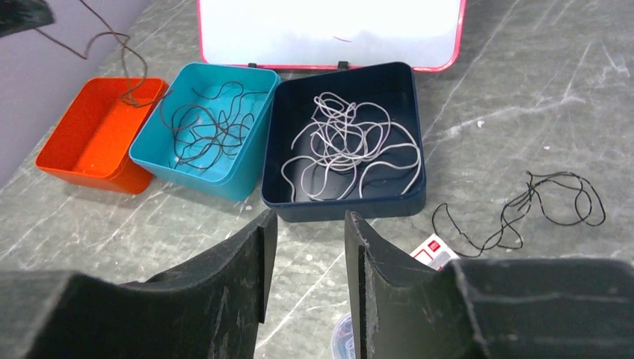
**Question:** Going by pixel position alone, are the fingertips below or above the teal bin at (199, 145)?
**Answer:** below

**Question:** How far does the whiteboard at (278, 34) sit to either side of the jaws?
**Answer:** left 63 millimeters

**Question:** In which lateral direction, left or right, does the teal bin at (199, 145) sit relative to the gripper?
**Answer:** left

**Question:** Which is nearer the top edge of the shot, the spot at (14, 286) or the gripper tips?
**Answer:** the gripper tips

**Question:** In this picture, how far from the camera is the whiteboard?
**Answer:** ~486 millimeters

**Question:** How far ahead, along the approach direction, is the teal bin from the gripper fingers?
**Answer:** ~284 millimeters

